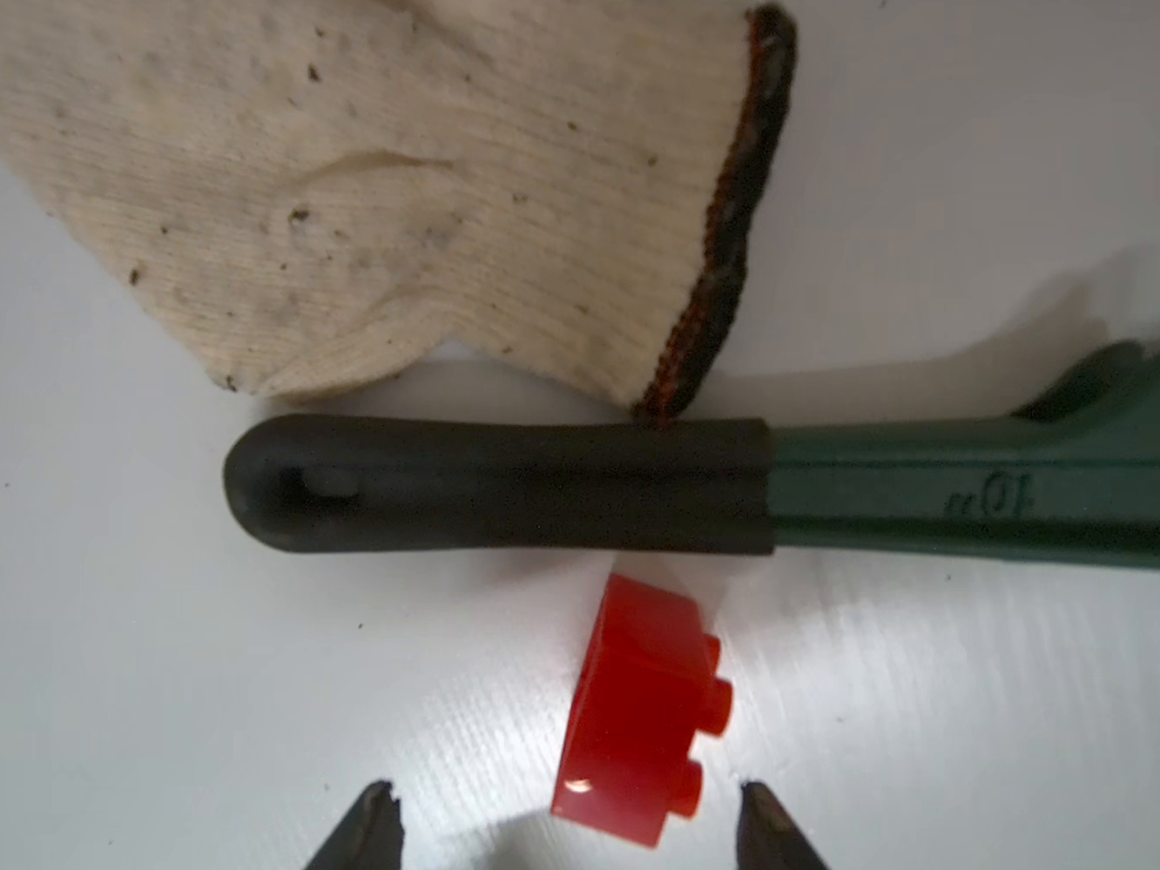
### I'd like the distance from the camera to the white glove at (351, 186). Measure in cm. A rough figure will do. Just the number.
10

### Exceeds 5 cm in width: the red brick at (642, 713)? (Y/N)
N

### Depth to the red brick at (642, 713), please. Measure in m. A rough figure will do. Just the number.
0.10

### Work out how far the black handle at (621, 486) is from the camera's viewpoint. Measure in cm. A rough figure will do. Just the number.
10

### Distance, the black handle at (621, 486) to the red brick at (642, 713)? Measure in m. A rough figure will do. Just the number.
0.04

